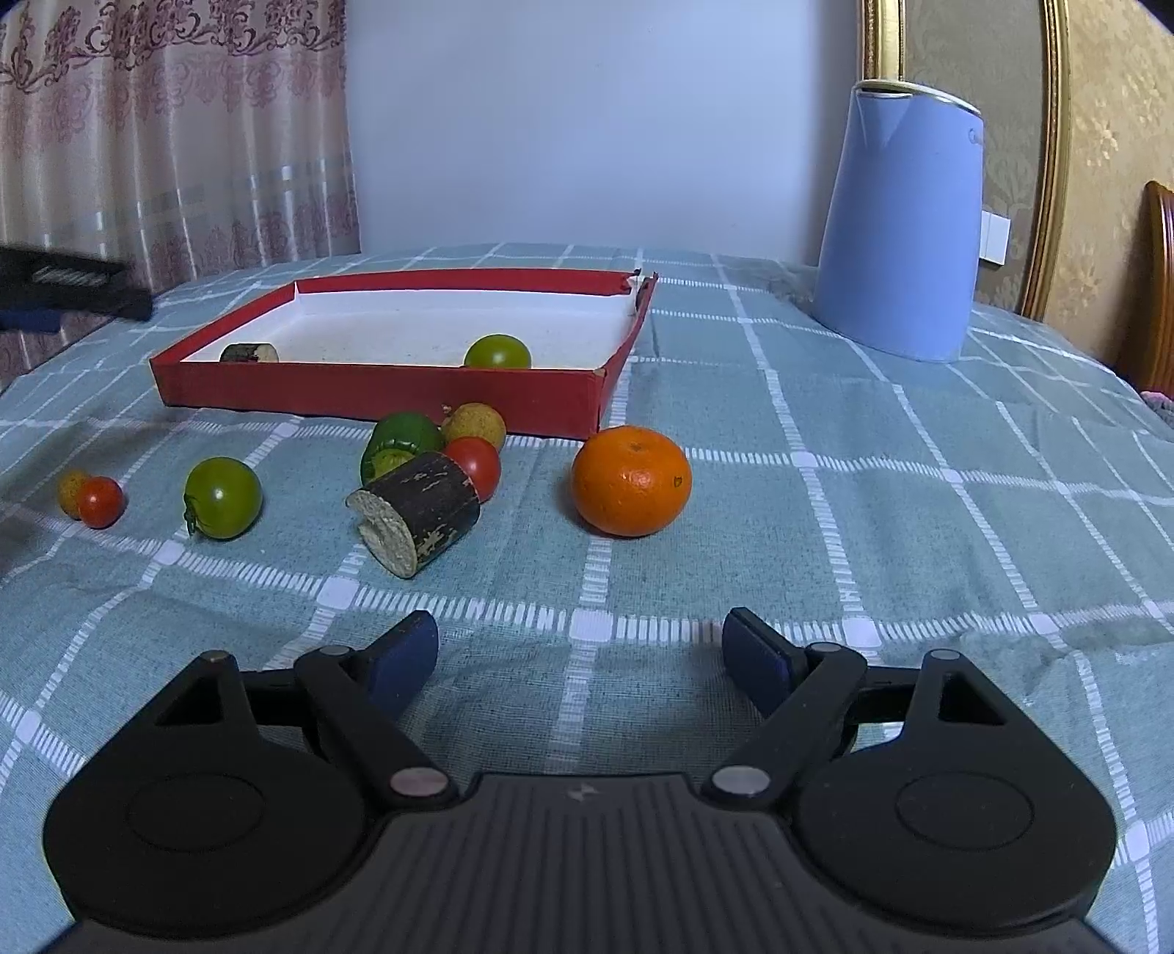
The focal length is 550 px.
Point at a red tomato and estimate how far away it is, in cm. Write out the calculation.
Location: (474, 464)
Endpoints: (459, 438), (497, 485)
Span in pixels = √((497 - 459)² + (485 - 438)²) = 60 px
True span ≈ 2.4 cm
Depth = focal length × true span / span in pixels = 550 × 2.4 / 60 = 22.0 cm
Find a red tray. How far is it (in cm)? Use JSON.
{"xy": [380, 386], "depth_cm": 25.0}
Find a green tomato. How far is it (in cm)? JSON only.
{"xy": [221, 497], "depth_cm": 18.1}
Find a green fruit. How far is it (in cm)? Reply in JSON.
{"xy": [401, 438], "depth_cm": 20.3}
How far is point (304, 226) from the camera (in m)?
1.169
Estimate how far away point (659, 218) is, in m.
1.007
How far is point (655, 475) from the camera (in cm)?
18.7
